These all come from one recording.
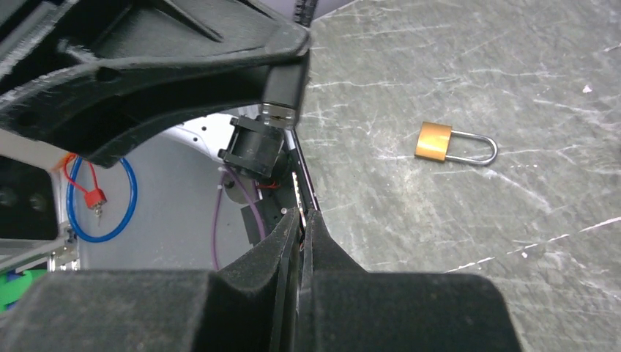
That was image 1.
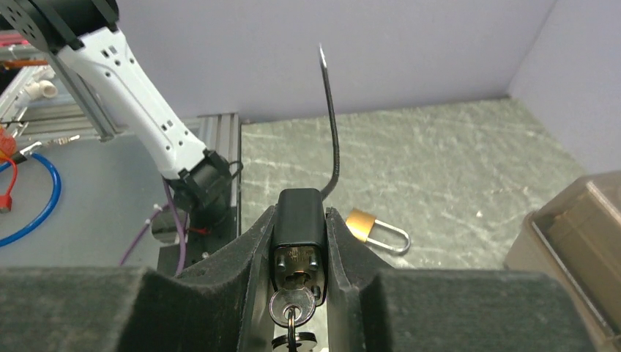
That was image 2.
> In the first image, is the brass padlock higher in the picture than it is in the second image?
yes
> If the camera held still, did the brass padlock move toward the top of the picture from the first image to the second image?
no
